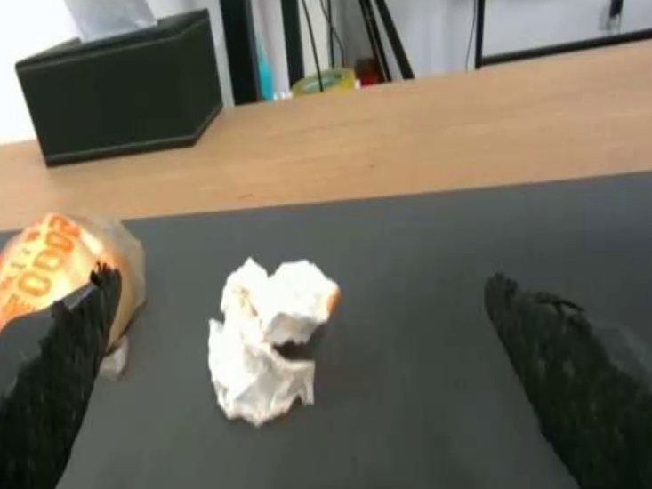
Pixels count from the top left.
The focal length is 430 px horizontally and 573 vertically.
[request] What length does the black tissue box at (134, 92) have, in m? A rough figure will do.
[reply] ~0.23 meters
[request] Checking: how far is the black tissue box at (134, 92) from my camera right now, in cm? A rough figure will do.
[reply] ~49 centimeters
